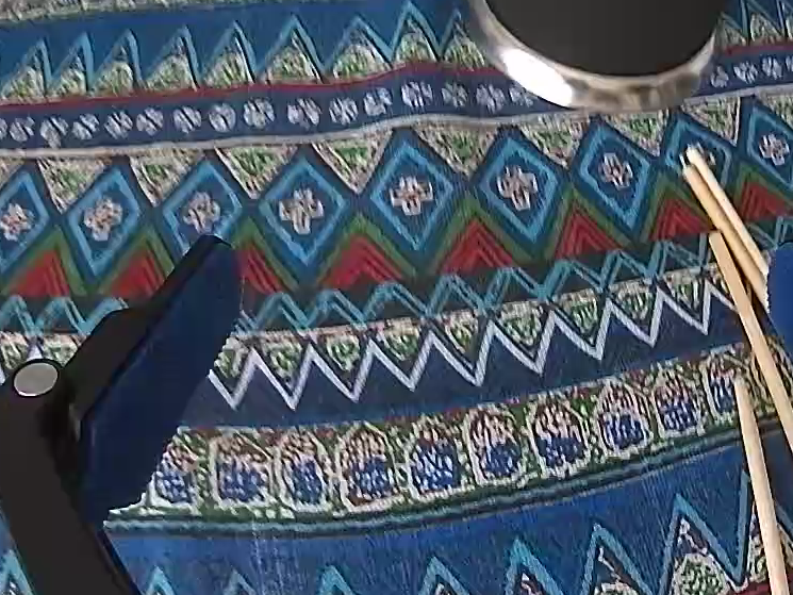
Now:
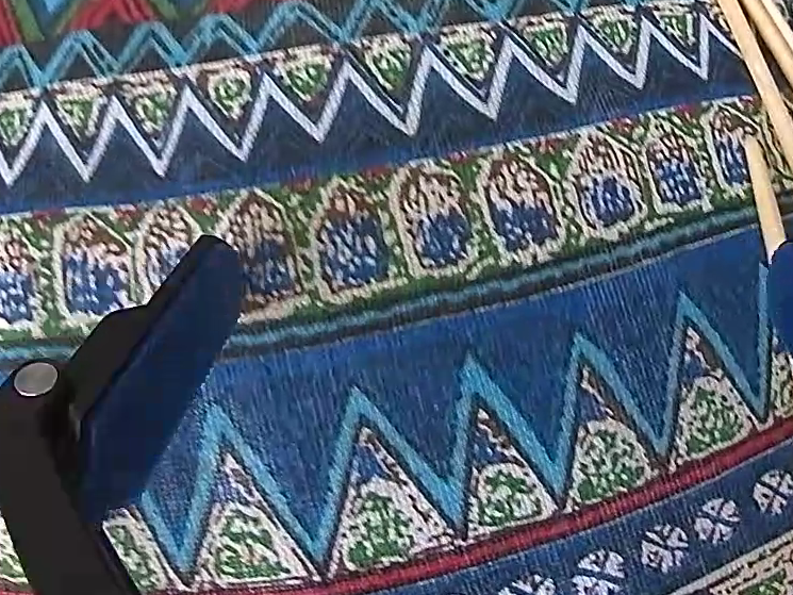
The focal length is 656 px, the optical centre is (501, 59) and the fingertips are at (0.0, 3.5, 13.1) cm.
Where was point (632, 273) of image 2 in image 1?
[640, 481]
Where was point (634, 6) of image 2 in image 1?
[651, 279]
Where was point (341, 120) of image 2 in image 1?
[427, 375]
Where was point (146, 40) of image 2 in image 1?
[276, 307]
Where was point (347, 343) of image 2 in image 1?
[430, 528]
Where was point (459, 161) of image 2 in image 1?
[513, 405]
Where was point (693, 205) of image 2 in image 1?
[690, 431]
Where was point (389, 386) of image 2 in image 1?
[458, 557]
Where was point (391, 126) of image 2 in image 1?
[464, 379]
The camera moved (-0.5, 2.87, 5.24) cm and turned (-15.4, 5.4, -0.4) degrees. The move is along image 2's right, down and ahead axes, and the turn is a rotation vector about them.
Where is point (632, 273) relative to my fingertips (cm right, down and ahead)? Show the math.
Match in image 1: (640, 481)
Lens distortion: too large to triangulate
Estimated depth: about 13.0 cm
Right of the camera: about 2.8 cm
Down from the camera: about 4.5 cm
Offset = (right, down, depth) - fingertips = (2.8, 4.5, 13.0) - (0.0, 3.5, 13.1) = (2.8, 1.0, -0.1) cm
Between the fingers? maybe
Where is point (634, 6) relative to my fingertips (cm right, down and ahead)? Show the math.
Match in image 1: (651, 279)
Lens distortion: too large to triangulate
Estimated depth: about 16.3 cm
Right of the camera = (x - centre x) * depth / focal length = (634 - 501) * 16.3 / 656 = 3.3 cm
Down from the camera = (y - centre y) * depth / focal length = (6 - 59) * 16.3 / 656 = -1.3 cm
Offset = (right, down, depth) - fingertips = (3.3, -1.3, 16.3) - (0.0, 3.5, 13.1) = (3.3, -4.8, 3.2) cm
Between the fingers? no
